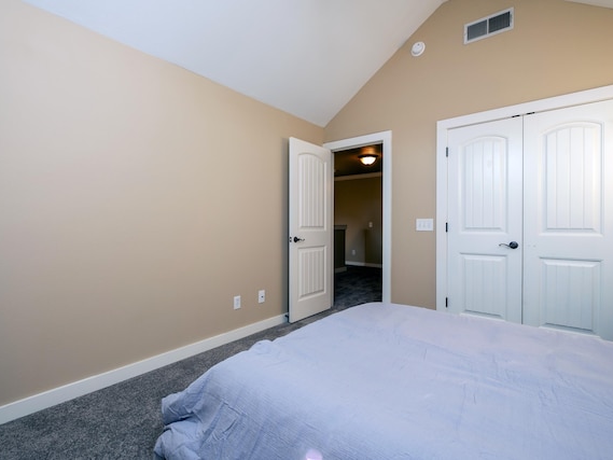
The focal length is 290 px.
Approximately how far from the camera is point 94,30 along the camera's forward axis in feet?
6.16

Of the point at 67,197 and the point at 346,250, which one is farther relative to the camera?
the point at 346,250

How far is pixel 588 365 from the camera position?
1.08m

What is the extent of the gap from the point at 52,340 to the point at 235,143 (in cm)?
201

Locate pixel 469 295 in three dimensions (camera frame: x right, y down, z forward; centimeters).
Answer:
(154, 62, 285)

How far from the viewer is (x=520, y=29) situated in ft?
8.50

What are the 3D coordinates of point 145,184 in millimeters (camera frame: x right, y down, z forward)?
(-1193, -336, 2142)

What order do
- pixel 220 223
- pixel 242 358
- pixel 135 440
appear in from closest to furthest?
pixel 242 358, pixel 135 440, pixel 220 223

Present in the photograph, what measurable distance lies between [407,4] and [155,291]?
3379 millimetres

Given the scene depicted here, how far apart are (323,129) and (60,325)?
327cm

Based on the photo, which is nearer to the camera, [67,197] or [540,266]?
[67,197]

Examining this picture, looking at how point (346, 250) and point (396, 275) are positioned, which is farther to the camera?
point (346, 250)

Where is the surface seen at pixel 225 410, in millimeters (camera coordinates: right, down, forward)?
(-270, 602, 969)

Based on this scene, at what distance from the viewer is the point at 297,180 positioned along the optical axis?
3221 millimetres

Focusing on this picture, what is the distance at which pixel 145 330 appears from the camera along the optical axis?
2.16 meters

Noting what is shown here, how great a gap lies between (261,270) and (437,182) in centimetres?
199

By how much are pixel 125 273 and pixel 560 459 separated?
2303mm

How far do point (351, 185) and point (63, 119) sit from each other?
6.74 m

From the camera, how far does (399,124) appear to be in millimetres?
3190

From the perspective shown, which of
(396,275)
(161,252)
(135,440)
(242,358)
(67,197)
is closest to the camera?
(242,358)

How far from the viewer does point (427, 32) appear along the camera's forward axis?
3051 millimetres

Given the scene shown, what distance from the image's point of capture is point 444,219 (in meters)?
2.94

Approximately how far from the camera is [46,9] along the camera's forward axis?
66.5 inches
